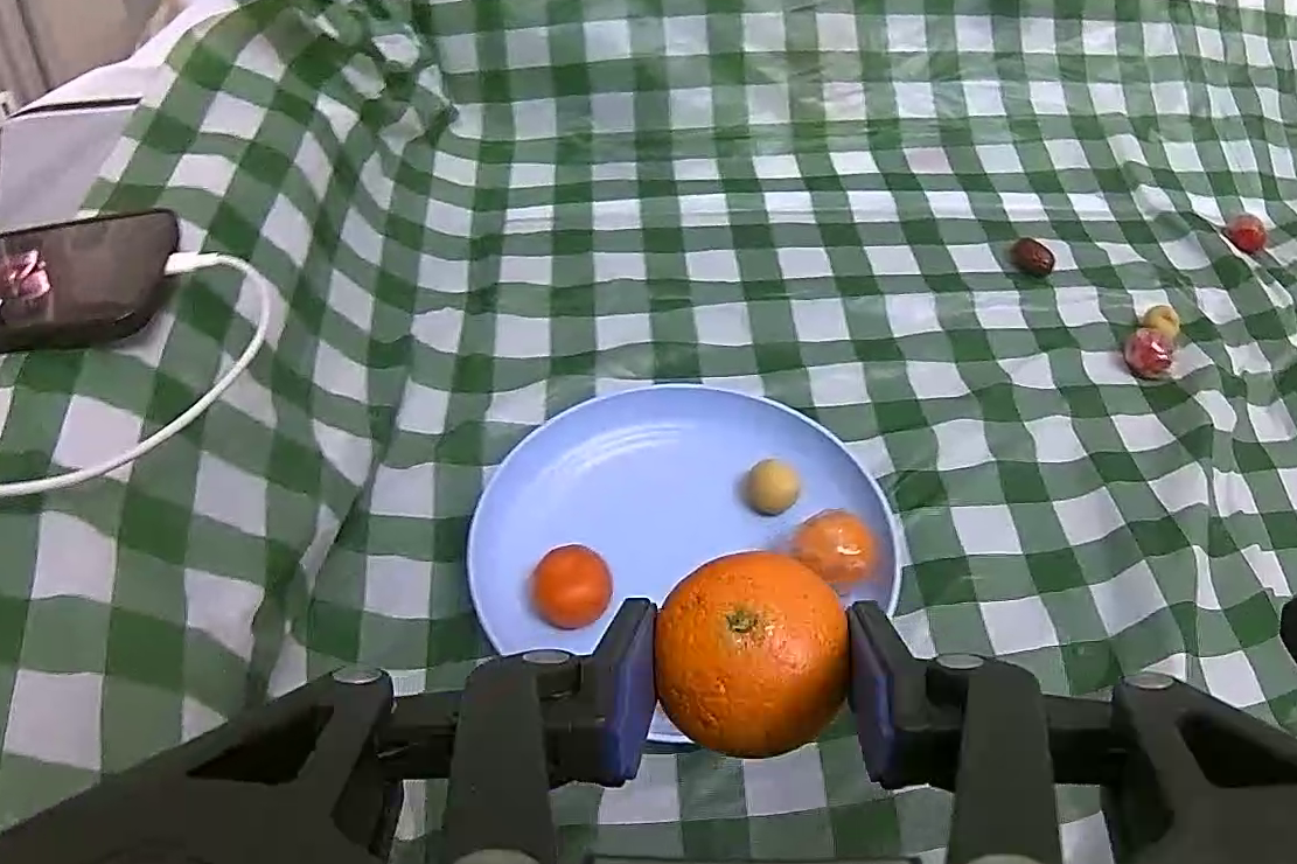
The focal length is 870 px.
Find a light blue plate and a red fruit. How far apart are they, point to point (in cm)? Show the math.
Light blue plate: at (636, 475), depth: about 44.7 cm
Red fruit: at (1148, 349), depth: about 52.4 cm
Gap in the image plane: about 32.5 cm
Depth gap = 52.4 - 44.7 = 7.7 cm
Distance = sqrt(gap in the image plane^2 + depth gap^2) = sqrt(32.5^2 + 7.7^2) = 33.4 cm
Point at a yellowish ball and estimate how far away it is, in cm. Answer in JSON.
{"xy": [772, 486], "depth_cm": 43.2}
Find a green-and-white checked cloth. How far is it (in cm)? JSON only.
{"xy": [681, 16], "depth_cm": 62.9}
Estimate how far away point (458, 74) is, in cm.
61.6
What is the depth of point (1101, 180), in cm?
67.0
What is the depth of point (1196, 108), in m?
0.693
